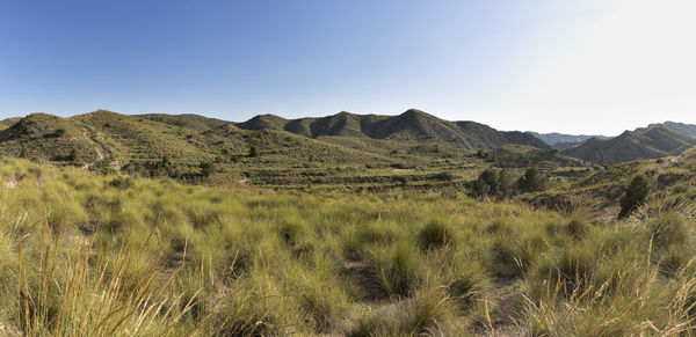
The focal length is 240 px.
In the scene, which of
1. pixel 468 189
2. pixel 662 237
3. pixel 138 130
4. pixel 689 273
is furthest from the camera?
pixel 138 130

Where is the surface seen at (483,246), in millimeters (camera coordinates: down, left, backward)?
(1060, -1842, -3242)

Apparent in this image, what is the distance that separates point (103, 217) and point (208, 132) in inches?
3217

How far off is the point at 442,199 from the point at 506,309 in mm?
6922

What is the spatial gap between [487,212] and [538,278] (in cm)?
399

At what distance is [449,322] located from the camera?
1827 millimetres

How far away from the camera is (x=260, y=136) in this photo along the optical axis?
246 ft

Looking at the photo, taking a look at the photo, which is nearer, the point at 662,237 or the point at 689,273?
the point at 689,273

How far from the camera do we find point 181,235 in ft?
10.6

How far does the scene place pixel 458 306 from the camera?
6.88 feet

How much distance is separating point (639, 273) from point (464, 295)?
1511 millimetres

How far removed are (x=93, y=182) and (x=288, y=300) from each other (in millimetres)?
8294

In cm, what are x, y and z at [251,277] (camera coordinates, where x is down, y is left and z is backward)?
(100, 89, -217)

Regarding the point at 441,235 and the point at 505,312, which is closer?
the point at 505,312

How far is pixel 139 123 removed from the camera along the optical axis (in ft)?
192

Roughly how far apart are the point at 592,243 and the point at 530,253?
0.62 m

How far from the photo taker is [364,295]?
2.49m

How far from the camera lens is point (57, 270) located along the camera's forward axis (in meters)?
1.81

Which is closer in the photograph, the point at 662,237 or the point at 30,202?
the point at 662,237

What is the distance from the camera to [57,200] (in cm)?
425

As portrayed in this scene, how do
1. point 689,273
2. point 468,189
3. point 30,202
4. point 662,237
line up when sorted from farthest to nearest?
1. point 468,189
2. point 30,202
3. point 662,237
4. point 689,273

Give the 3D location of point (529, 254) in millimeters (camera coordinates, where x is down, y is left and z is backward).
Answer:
(1098, -2321, -3041)

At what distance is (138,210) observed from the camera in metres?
4.31
